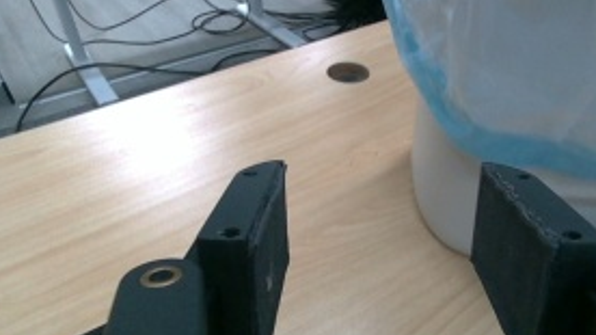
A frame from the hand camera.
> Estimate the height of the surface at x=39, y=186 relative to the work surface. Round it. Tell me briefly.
The surface at x=39, y=186 is 0 cm above the work surface.
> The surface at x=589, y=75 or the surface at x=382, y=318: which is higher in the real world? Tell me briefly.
The one that's higher is the surface at x=589, y=75.
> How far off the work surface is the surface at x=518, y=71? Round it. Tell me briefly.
The surface at x=518, y=71 is 16 cm above the work surface.
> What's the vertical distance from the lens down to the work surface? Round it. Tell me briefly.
The camera is 26 cm above the work surface.
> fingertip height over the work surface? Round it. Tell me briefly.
The tool tip's height over the work surface is 19 cm.
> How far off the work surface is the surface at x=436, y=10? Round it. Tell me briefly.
Relative to the work surface, the height of the surface at x=436, y=10 is 16 cm.
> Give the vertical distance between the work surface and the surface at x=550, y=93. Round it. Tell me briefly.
Measured up from the work surface, the surface at x=550, y=93 is at 15 cm.
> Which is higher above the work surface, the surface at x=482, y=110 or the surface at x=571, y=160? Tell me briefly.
Of the surface at x=482, y=110 and the surface at x=571, y=160, the surface at x=482, y=110 is higher.
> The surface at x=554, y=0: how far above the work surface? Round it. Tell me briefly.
The surface at x=554, y=0 is 19 cm above the work surface.
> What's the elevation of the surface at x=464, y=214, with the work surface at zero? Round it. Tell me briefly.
The surface at x=464, y=214 is 4 cm above the work surface.
